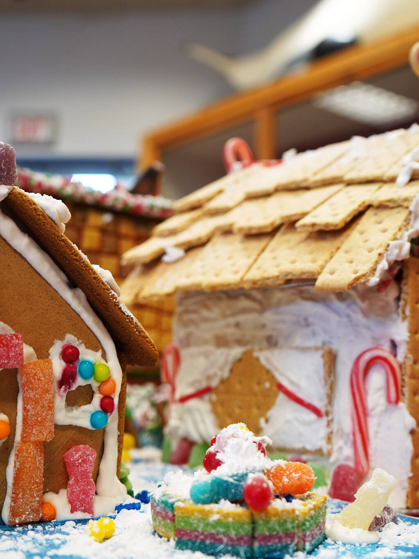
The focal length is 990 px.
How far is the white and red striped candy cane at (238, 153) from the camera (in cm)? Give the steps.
Endpoints: (232, 138), (241, 168)
Actual size ≈ 2.5 cm
Size in pixels = √((241 - 232)² + (168 - 138)²) = 31 px
Depth = focal length · actual size / size in pixels = 990 · 2.5 / 31 = 79.8 cm
